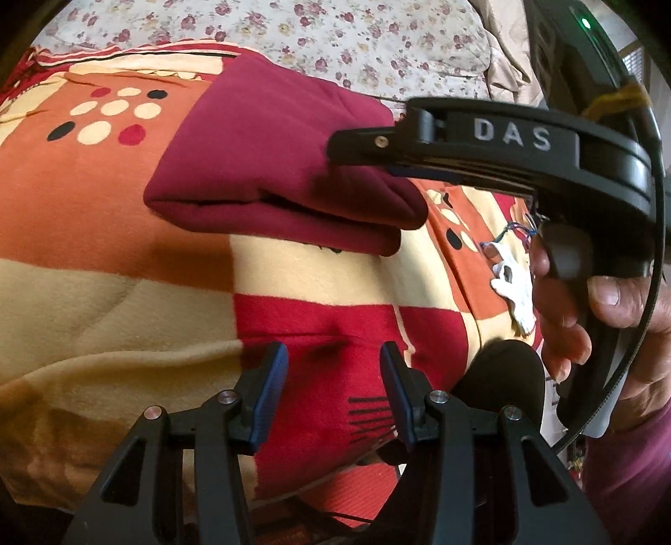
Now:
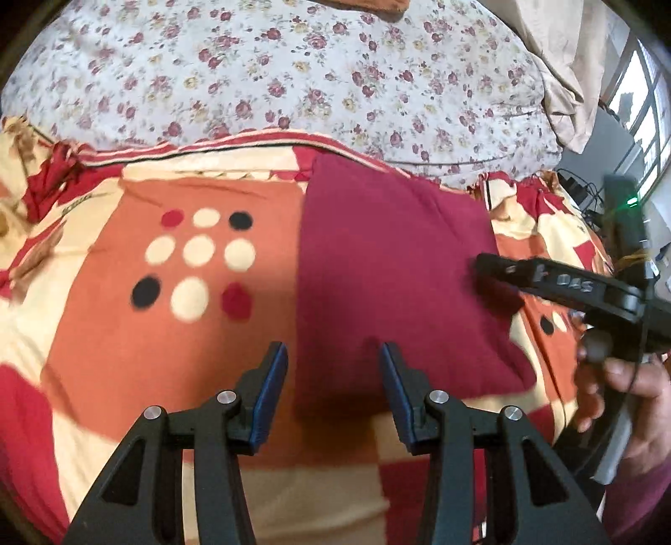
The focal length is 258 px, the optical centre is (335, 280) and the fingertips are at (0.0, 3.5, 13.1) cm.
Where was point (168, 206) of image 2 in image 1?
[100, 85]
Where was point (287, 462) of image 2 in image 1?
[130, 270]
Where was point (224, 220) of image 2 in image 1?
[142, 94]
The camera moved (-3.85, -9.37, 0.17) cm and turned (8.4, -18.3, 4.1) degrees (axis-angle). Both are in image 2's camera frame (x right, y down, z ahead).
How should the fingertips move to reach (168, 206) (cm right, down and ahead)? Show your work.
Same point in image 1: (100, 85)
Lens distortion: too large to triangulate
Depth ≈ 23.2 cm
Right of the camera ≈ -18.3 cm
Down from the camera ≈ -8.2 cm
From the fingertips = (right, down, depth) - fingertips = (-18.3, -8.2, 23.2) - (0.0, 3.5, 13.1) = (-18.3, -11.7, 10.1) cm
Is that point where the fingertips would close? no
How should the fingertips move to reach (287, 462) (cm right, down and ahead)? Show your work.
Same point in image 1: (130, 270)
Lens distortion: too large to triangulate
Depth ≈ 12.7 cm
Right of the camera ≈ -2.9 cm
Down from the camera ≈ 11.1 cm
From the fingertips = (right, down, depth) - fingertips = (-2.9, 11.1, 12.7) - (0.0, 3.5, 13.1) = (-2.9, 7.6, -0.4) cm
Is that point where the fingertips would close? no
